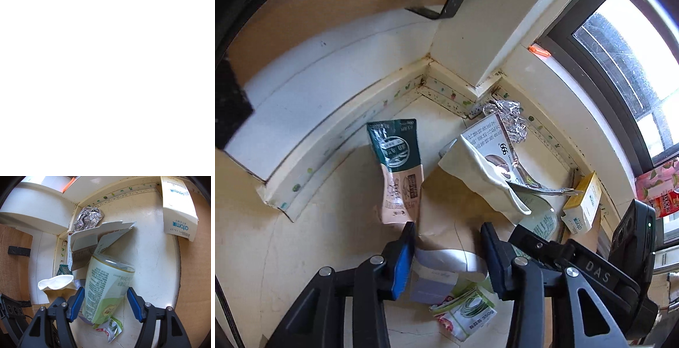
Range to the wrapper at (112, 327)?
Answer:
137 millimeters
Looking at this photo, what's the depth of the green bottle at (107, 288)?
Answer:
92 millimeters
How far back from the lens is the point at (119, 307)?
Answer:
139 millimeters
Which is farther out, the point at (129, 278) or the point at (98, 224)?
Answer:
the point at (98, 224)
